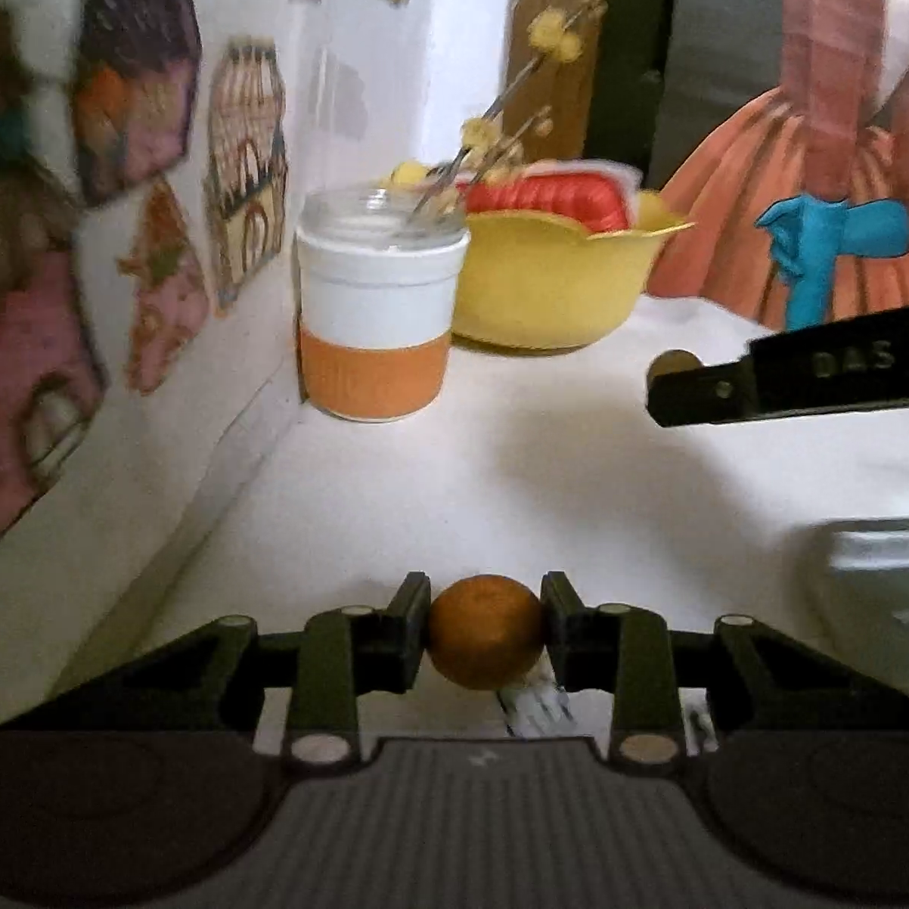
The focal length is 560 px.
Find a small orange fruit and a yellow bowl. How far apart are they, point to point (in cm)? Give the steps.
Small orange fruit: at (485, 624), depth ~ 13.1 cm
Yellow bowl: at (540, 282), depth ~ 30.1 cm
Gap across the image ~ 13.9 cm
Depth gap = 30.1 - 13.1 = 17.0 cm
Total distance = sqrt(gap across the image**2 + depth gap**2) = sqrt(13.9**2 + 17.0**2) = 22.0 cm
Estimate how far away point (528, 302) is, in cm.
31.4
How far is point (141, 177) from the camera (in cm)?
11.3
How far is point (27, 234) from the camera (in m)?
0.080
